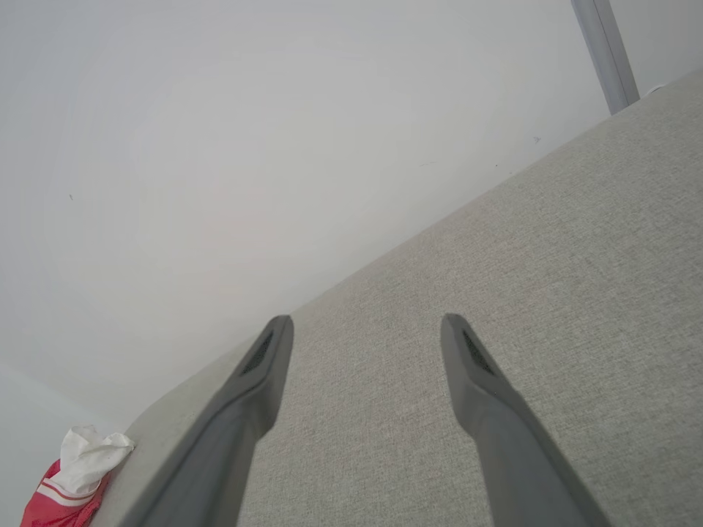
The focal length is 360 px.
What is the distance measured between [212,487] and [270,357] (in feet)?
0.108

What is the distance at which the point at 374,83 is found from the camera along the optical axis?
50.2cm

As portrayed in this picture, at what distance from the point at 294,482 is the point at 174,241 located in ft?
1.629

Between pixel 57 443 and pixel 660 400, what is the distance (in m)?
1.174

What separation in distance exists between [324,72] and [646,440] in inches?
20.15

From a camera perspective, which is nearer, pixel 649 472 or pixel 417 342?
pixel 649 472

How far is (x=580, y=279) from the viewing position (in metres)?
0.232

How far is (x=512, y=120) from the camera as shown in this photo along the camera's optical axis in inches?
20.55

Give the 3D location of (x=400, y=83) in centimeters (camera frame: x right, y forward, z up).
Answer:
(6.8, 50.1, 25.2)

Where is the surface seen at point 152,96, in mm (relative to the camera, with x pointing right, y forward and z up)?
(-284, 514, 239)

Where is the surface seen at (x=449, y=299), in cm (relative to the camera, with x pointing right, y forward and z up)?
(8.0, 29.7, -3.0)

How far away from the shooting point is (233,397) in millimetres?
82

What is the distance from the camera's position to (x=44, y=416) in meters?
0.871

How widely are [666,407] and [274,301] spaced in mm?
616

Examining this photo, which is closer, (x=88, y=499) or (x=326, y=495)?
(x=326, y=495)

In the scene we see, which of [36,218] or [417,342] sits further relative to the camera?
[36,218]

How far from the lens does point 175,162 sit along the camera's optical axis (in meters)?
0.563

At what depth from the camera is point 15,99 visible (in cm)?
51.4

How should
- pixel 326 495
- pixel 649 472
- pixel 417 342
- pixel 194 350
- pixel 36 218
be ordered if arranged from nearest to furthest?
1. pixel 649 472
2. pixel 326 495
3. pixel 417 342
4. pixel 36 218
5. pixel 194 350

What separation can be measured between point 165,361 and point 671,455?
2.799 ft

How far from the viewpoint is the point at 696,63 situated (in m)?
0.500

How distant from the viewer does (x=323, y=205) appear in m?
0.597

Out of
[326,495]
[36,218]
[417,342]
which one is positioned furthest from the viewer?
[36,218]
